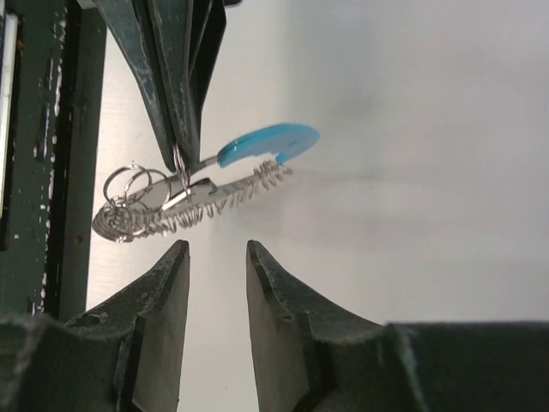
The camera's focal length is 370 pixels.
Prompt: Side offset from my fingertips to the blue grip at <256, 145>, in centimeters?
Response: Just about 2.0 cm right.

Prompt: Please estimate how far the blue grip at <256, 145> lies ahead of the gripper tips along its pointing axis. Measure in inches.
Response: Still 2.2 in.

